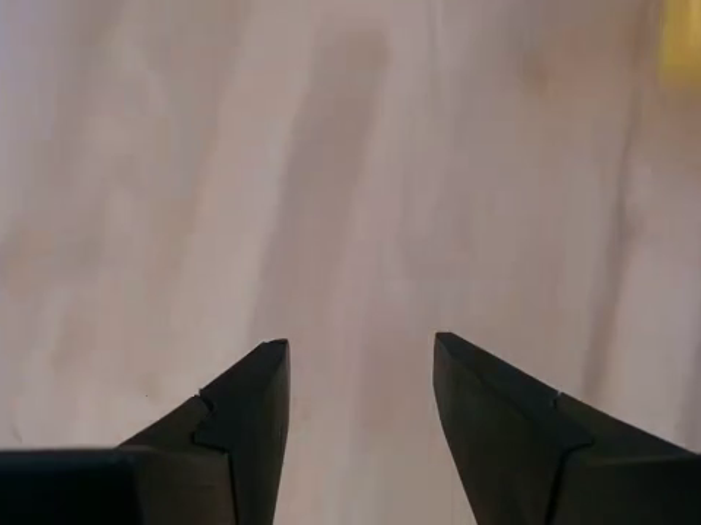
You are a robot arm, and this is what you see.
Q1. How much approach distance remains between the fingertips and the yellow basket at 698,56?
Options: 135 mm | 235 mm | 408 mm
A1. 135 mm

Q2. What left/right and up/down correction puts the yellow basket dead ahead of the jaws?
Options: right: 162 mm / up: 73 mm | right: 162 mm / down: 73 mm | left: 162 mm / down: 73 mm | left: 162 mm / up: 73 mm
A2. right: 162 mm / up: 73 mm

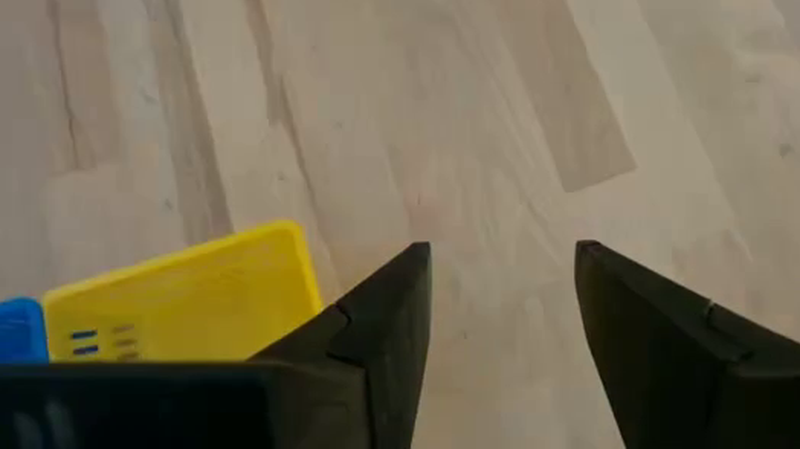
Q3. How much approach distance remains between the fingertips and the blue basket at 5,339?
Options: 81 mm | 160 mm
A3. 81 mm

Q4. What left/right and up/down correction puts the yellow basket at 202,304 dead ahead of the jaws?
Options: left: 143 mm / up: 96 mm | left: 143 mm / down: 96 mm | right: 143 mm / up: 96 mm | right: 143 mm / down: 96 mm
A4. left: 143 mm / down: 96 mm

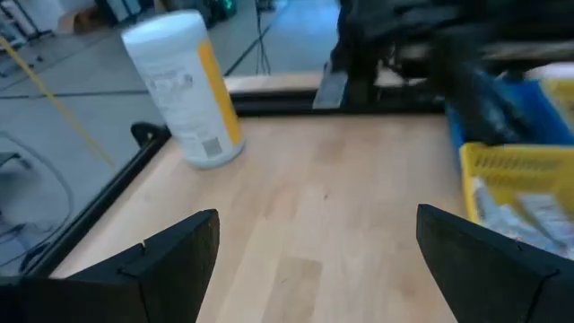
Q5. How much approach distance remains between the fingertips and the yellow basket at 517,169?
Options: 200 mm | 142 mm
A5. 200 mm

